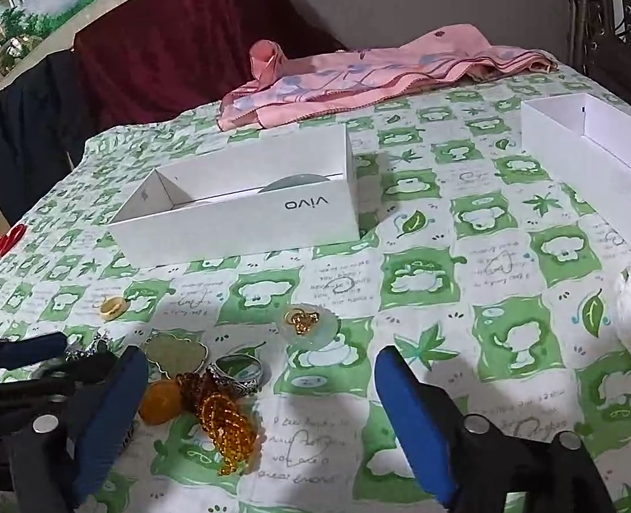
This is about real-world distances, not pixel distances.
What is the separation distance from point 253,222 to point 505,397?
176mm

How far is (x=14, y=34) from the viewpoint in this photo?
0.672 m

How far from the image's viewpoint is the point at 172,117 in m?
0.660

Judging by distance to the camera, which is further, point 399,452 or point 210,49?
point 210,49

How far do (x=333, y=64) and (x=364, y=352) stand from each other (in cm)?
64.9

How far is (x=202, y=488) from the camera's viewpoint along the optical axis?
123mm

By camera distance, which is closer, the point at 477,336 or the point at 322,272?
the point at 477,336

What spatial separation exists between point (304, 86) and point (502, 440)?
0.523 meters

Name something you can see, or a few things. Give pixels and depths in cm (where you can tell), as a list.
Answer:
- printed box (252, 203): 21.8 cm
- pale green bangle (298, 181)

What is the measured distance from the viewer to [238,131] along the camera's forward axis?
1.496ft

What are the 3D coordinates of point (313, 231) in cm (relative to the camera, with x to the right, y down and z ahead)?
(-0.1, -1.6, 22.8)

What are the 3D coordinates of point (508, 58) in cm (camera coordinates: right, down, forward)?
(31.3, -30.1, 43.7)

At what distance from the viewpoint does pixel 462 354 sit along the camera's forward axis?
0.149 m

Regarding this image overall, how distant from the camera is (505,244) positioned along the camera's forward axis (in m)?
0.191

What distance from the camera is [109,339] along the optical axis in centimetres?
20.7

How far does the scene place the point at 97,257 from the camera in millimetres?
294

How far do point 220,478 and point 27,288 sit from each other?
314 millimetres

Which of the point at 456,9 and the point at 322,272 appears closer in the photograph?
the point at 322,272
